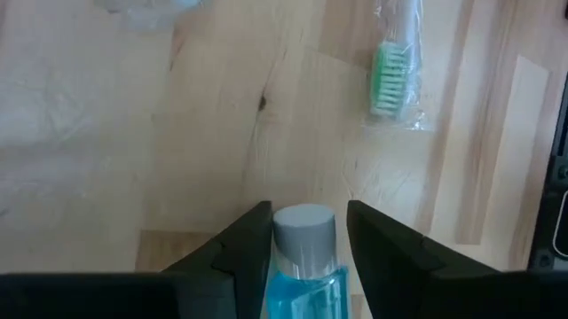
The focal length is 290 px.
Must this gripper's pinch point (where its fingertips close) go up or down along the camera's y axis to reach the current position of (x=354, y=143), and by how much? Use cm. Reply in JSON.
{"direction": "up", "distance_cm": 2.7}

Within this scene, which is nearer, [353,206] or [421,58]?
[353,206]

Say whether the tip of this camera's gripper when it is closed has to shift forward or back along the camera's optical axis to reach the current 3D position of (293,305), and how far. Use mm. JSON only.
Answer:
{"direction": "back", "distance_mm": 18}

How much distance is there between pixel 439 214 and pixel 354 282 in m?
0.056

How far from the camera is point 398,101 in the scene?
12.1 cm

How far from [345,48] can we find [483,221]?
0.124m

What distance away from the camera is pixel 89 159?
0.081 metres

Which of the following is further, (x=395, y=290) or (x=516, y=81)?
(x=516, y=81)

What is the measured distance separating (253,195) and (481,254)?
14.0 cm

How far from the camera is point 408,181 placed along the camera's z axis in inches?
5.11

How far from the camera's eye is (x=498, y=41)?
142mm

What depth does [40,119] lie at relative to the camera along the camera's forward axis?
75 mm

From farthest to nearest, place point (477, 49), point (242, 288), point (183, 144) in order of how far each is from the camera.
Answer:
1. point (477, 49)
2. point (183, 144)
3. point (242, 288)

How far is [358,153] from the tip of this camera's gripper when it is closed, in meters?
0.031

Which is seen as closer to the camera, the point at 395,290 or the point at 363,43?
the point at 395,290

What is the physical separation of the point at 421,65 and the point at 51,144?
0.444 feet

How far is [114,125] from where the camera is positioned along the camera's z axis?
8.2 centimetres

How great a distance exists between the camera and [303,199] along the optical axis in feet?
0.359

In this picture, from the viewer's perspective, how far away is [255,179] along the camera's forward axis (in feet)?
0.331

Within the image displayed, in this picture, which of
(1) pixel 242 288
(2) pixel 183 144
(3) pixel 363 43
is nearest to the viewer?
(1) pixel 242 288

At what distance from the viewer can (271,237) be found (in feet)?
0.328

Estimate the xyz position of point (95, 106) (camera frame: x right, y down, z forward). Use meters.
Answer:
(-0.053, -0.016, 0.080)

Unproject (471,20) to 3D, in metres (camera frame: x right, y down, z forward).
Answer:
(0.087, -0.066, 0.133)

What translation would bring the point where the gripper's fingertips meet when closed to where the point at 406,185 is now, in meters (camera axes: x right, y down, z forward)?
(0.044, -0.008, 0.020)

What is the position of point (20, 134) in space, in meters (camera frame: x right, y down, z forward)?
(-0.069, -0.007, 0.074)

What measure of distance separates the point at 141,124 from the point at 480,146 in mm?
156
